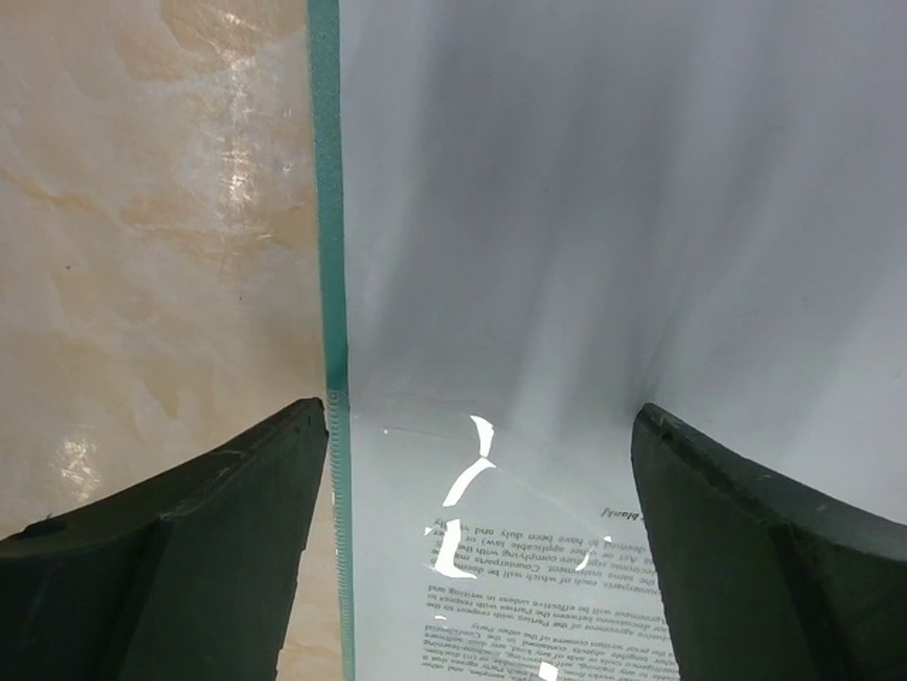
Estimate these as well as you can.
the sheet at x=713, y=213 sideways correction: 0.047m to the right.
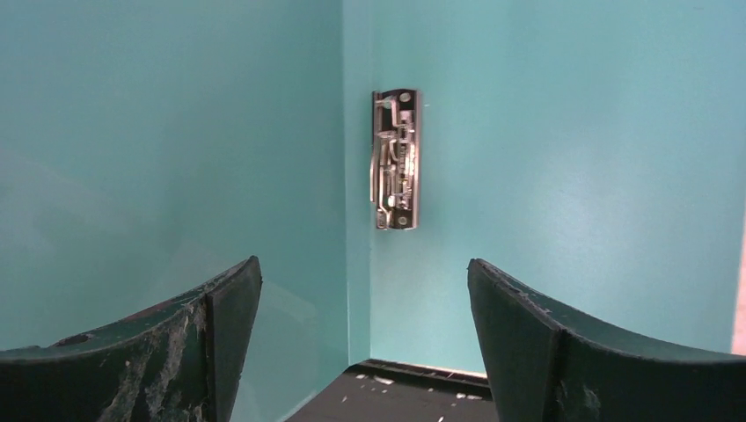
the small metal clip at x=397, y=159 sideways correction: 0.021m to the right.
